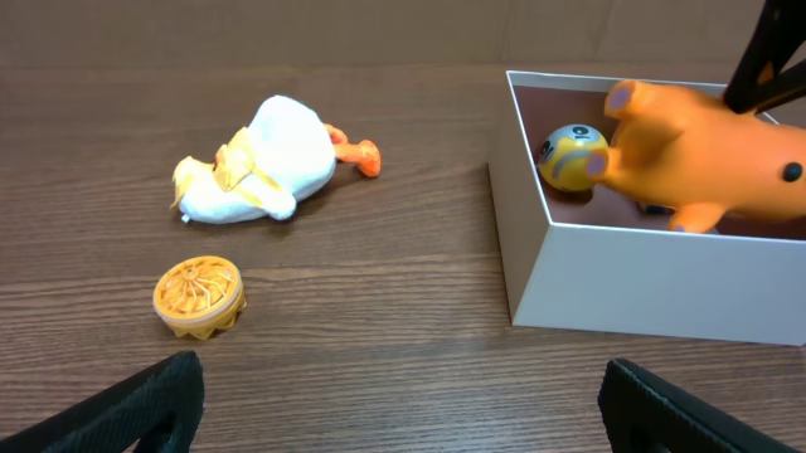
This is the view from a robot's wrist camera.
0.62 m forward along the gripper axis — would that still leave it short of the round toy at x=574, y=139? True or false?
False.
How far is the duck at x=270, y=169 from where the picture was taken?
0.305 m.
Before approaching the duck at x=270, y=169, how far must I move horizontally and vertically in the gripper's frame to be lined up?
0.100 m to the left, 0.023 m down.
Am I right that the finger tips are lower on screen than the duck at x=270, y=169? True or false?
True.
